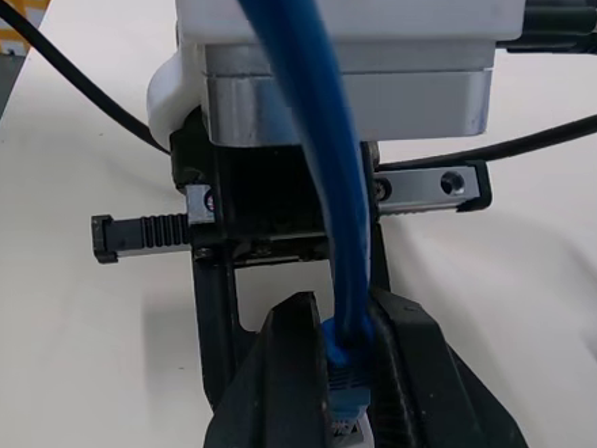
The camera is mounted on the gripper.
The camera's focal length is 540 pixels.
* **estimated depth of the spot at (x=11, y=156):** 26 centimeters
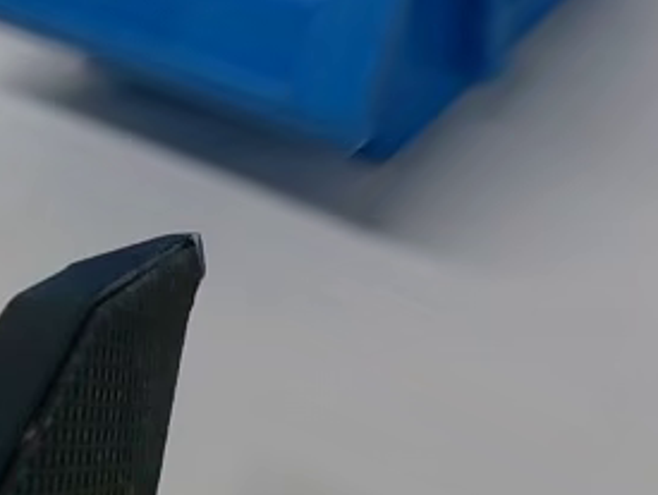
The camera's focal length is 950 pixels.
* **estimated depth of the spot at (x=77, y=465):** 7 centimeters
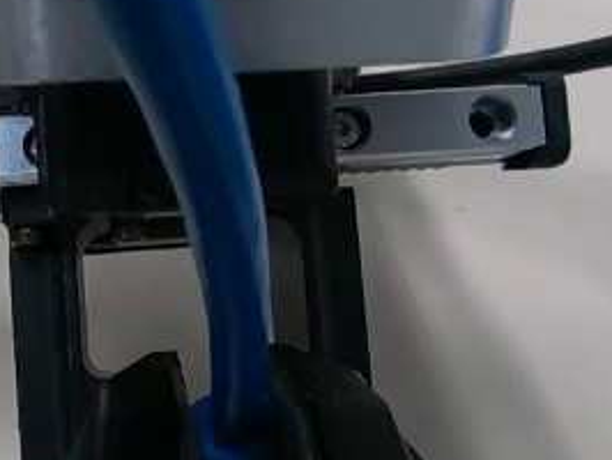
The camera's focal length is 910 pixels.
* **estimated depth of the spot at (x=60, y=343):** 12 centimeters
